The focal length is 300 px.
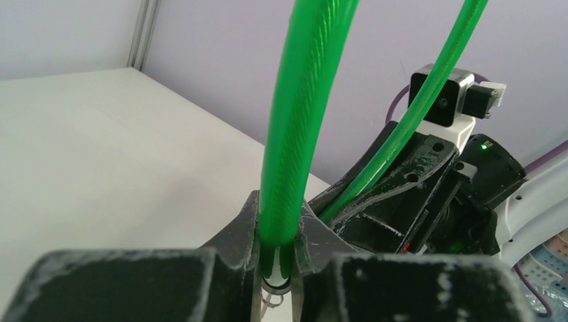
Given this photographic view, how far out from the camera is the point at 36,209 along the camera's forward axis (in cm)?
33.5

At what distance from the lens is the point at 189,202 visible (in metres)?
0.455

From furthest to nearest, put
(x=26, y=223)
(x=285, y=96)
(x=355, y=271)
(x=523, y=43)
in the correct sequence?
(x=523, y=43), (x=26, y=223), (x=285, y=96), (x=355, y=271)

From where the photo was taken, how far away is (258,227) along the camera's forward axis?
0.095 meters

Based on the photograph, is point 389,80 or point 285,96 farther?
point 389,80

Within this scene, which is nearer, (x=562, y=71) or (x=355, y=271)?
(x=355, y=271)

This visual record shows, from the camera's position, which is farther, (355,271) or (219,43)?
(219,43)

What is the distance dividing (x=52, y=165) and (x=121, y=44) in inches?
16.49

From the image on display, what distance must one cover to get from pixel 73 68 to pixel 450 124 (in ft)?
2.297

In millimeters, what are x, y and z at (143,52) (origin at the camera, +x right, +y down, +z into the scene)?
(-355, -275, 754)

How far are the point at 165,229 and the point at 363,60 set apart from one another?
51.0 centimetres

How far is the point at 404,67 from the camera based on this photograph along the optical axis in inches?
24.67

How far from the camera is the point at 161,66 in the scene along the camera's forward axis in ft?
2.512

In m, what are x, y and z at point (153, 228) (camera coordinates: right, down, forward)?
(-0.168, 0.087, 0.386)

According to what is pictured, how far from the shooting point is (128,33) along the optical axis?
0.701 metres

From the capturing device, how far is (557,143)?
32.8 centimetres

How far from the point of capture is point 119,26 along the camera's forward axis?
0.667 m

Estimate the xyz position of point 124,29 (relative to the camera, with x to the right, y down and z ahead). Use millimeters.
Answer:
(-367, -302, 683)

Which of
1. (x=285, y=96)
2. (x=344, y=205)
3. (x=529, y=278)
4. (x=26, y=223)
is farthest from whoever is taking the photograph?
(x=529, y=278)

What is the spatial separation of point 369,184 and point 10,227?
1.180 feet

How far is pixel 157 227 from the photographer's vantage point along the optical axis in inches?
15.40

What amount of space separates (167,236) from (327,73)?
0.376 metres
